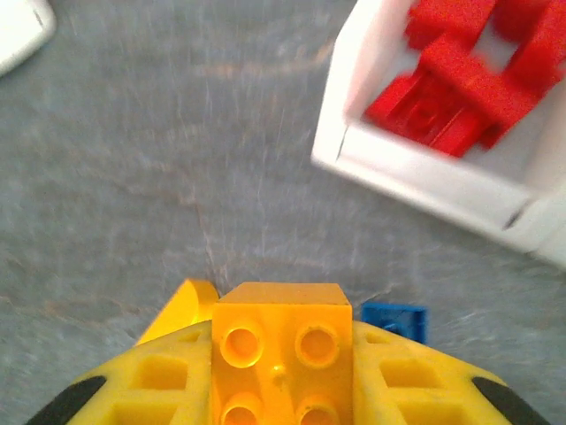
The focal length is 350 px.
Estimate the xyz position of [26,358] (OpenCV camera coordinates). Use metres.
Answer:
(-0.176, 0.100, 0.232)

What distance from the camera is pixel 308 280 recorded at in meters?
0.209

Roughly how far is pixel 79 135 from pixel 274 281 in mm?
194

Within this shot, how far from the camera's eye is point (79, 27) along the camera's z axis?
297 millimetres

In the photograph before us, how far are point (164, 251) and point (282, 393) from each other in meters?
0.177

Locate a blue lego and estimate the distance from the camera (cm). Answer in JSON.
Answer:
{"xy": [393, 320], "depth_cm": 17.7}

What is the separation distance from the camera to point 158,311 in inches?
8.75

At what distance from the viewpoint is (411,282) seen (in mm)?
197

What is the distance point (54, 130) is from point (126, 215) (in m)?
0.104

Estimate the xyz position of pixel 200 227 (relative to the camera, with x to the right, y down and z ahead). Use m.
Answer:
(-0.058, 0.012, 0.231)

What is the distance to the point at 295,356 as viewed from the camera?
0.245 ft

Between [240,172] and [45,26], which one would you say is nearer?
[240,172]

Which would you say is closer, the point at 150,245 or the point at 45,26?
the point at 150,245

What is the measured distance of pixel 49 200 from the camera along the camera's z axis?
0.259 m

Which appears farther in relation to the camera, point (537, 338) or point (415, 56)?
point (415, 56)

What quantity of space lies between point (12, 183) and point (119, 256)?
118mm

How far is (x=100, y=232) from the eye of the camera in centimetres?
24.4

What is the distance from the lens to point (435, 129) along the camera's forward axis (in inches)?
7.64
